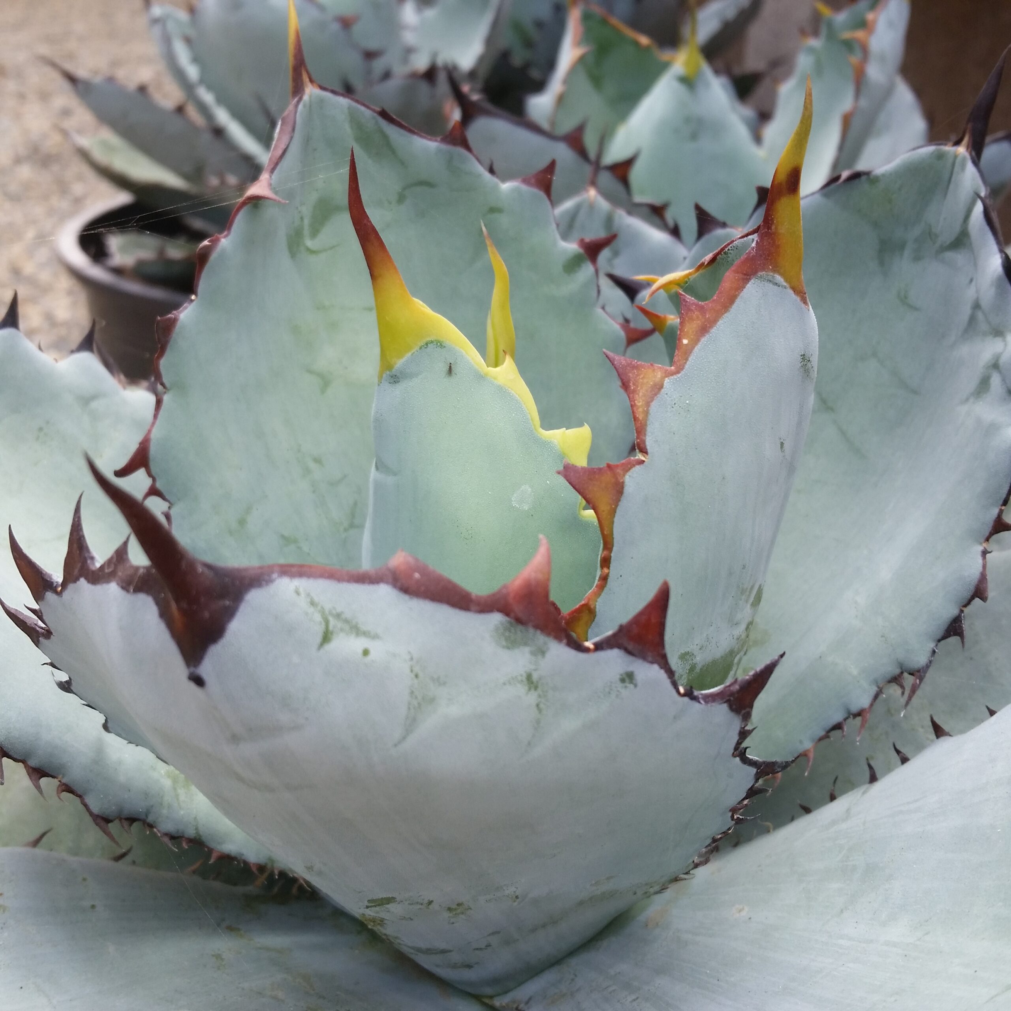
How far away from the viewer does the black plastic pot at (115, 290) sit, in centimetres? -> Close to 113.4 centimetres.
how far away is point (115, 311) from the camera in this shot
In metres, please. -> About 1.161 metres.
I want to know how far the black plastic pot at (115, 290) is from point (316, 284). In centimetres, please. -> 61.4 centimetres or so.
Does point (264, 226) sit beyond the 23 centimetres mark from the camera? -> Yes
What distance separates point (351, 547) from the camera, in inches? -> The depth is 22.3 inches.
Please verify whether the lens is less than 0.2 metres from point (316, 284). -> No
